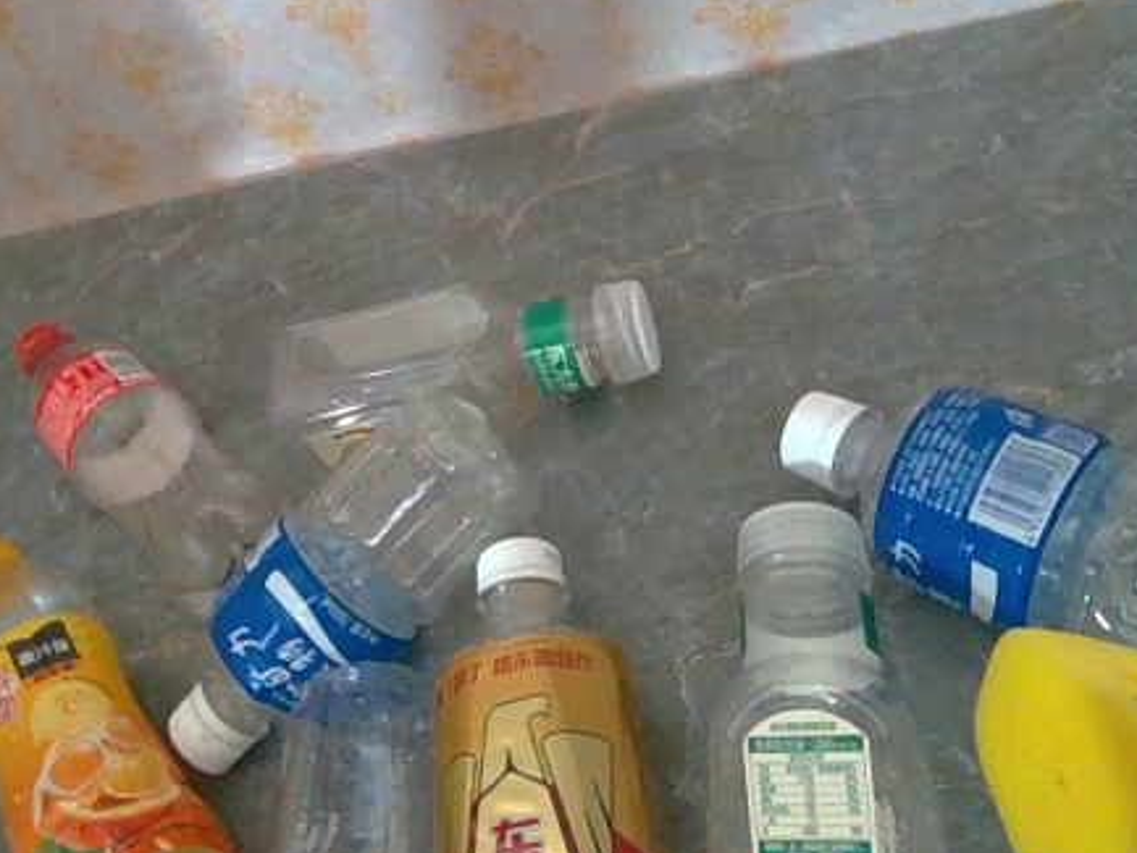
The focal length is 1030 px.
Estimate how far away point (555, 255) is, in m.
0.51
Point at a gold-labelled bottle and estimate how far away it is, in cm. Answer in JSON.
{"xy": [550, 841], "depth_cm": 26.8}
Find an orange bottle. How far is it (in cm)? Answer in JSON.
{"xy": [119, 846], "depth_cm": 32.3}
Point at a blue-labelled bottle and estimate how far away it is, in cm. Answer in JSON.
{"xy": [340, 583], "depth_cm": 35.9}
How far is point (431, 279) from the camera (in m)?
0.53
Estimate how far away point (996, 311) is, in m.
0.40
